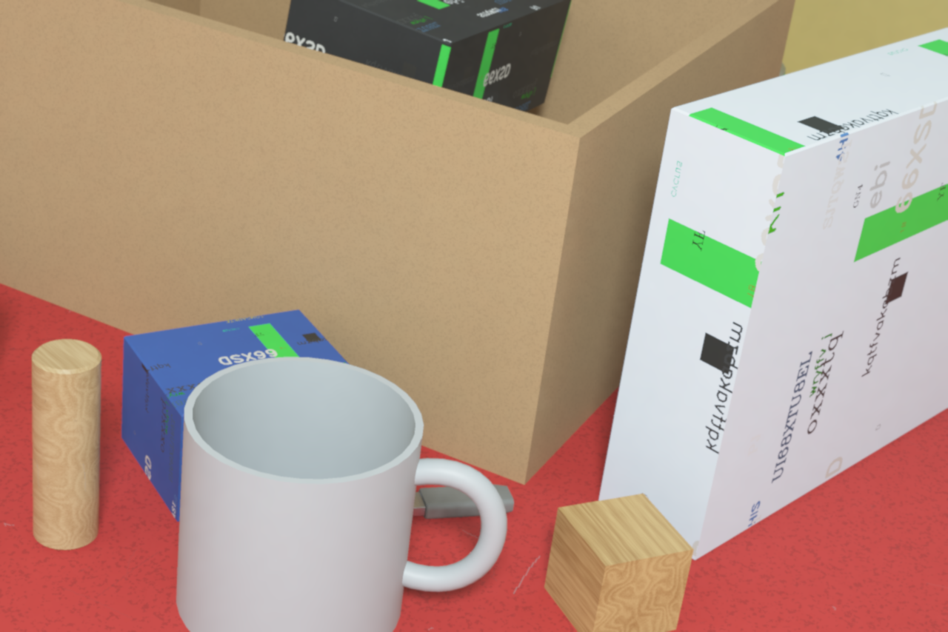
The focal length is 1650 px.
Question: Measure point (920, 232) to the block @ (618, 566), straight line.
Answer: 225 millimeters

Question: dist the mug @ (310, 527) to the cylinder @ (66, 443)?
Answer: 117 millimeters

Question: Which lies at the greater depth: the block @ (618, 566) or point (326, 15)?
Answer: point (326, 15)

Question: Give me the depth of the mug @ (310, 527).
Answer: 590 millimeters

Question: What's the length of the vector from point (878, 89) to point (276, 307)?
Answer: 291 millimeters

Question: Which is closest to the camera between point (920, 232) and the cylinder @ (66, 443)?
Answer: the cylinder @ (66, 443)

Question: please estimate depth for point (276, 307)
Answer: 780 millimeters

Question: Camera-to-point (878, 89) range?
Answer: 708 millimeters

